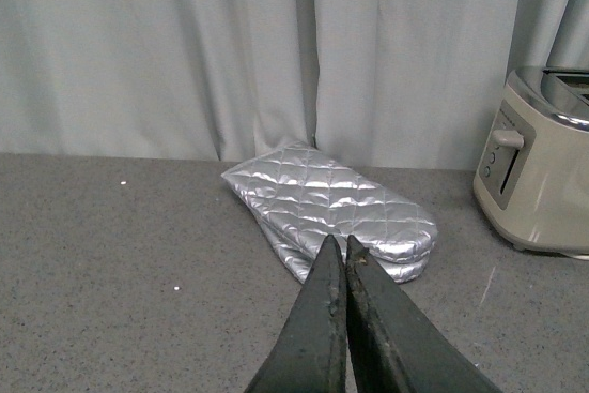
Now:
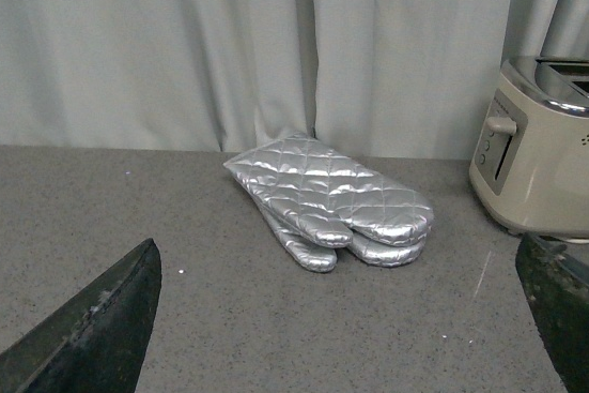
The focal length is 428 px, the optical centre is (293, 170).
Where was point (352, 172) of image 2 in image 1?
[353, 184]
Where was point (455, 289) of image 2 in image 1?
[460, 308]
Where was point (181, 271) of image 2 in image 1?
[176, 288]
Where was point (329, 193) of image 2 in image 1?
[330, 206]
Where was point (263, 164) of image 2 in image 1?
[262, 175]
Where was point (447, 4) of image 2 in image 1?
[452, 13]
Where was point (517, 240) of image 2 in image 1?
[523, 256]
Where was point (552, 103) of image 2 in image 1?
[560, 117]
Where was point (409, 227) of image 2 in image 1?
[413, 244]
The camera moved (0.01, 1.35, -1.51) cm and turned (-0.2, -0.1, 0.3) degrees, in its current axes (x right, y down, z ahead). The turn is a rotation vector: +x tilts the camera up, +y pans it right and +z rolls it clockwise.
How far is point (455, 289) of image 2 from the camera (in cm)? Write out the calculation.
Same point in image 1: (460, 308)
Lens distortion: small
Without the rotation = (460, 308) rotated by (0.2, 0.1, -0.3) degrees = (461, 306)
Disparity in y = 306 - 289 = 17 px
Pixels from centre = 306 - 170 = 136 px
Depth = (focal length × move down - pixels from centre × move ahead) / disparity = (428 × 1.35 - 136 × (-1.51)) / 17 = (577.8 - (-205.36)) / 17 = 783.16 / 17 = 46.1 cm
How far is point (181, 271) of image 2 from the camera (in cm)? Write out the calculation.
Same point in image 1: (176, 288)
Lens distortion: small
Without the rotation = (176, 288) rotated by (0.2, 0.1, -0.3) degrees = (178, 287)
Disparity in y = 287 - 271 = 16 px
Pixels from centre = 287 - 170 = 117 px
Depth = (focal length × move down - pixels from centre × move ahead) / disparity = (428 × 1.35 - 117 × (-1.51)) / 16 = (577.8 - (-176.67)) / 16 = 754.47 / 16 = 47.2 cm
